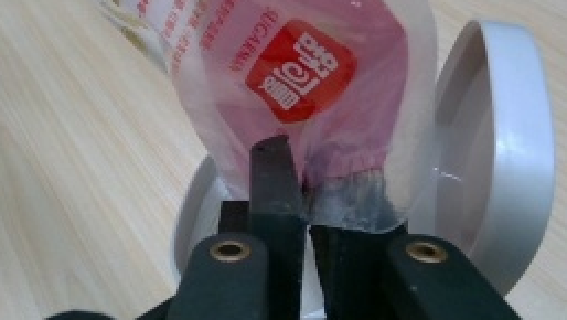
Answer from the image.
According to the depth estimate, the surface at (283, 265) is 8.1 centimetres from the camera.
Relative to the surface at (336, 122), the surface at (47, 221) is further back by 20.2 centimetres.
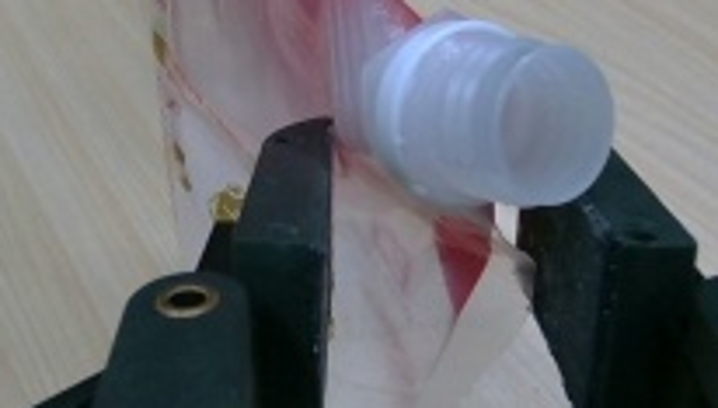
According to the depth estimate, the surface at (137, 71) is 37.0 centimetres from the camera.
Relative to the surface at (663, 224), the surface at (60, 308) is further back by 21.6 centimetres.
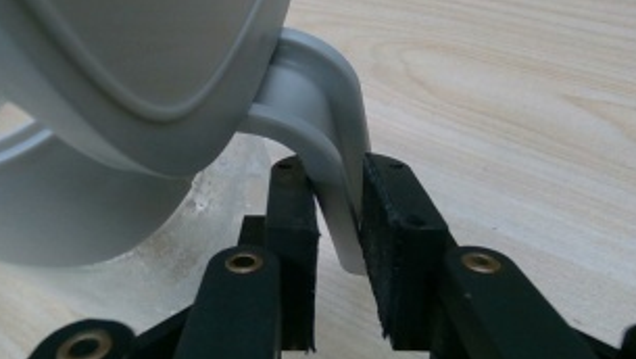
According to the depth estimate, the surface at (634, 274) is 14.7 centimetres from the camera.
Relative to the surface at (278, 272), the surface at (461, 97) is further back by 12.2 centimetres.
